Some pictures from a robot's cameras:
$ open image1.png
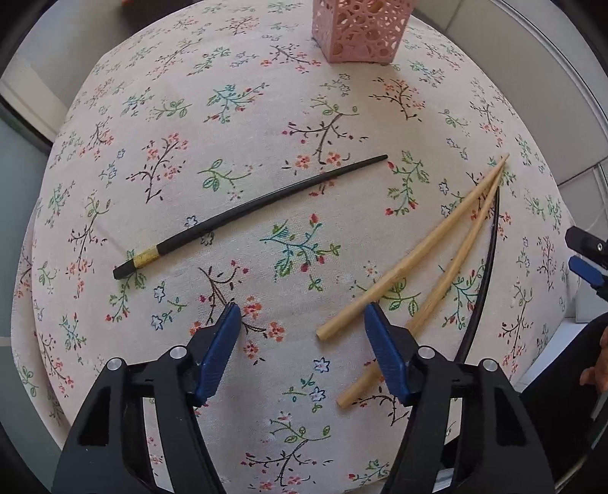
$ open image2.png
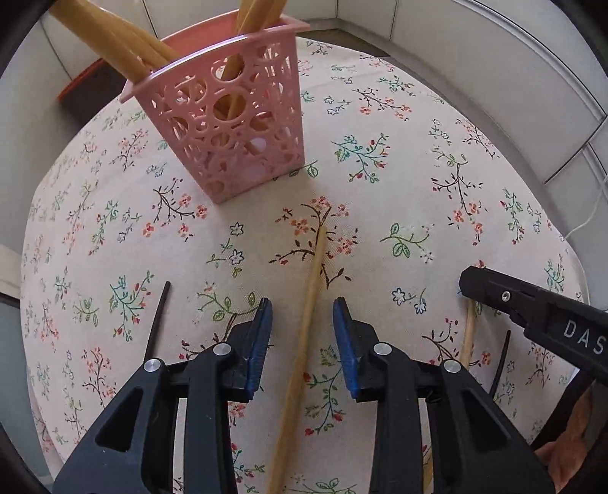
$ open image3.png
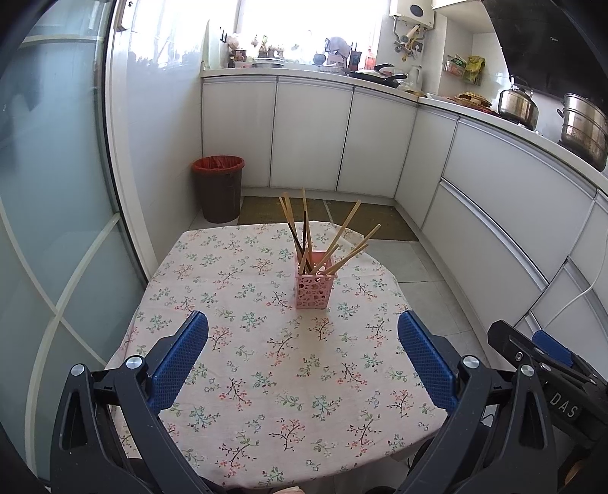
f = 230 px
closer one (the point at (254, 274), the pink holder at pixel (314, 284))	pink holder at pixel (314, 284)
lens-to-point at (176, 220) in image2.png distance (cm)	15
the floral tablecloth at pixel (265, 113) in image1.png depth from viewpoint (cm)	15
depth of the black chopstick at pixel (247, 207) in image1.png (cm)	13
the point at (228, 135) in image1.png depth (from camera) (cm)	14
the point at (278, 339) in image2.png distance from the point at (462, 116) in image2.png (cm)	27
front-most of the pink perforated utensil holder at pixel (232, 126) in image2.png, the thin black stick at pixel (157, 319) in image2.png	pink perforated utensil holder
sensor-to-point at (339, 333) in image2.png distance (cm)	10
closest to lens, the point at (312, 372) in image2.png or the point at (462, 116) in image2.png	point at (312, 372) in image2.png
